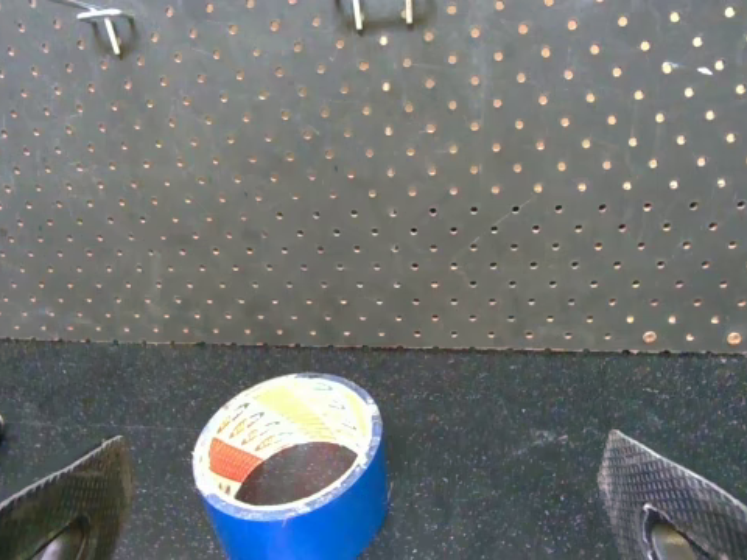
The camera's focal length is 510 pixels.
(1) With the picture turned half a revolution, where would the gripper lie relative to the tape roll, left or right?
(1) left
(2) right
Solution: (1) left
(2) Suppose a sheet of paper hides the photo's left half. Would most of the pegboard at (547, 173) be hidden?
(1) no
(2) yes
Solution: (1) no
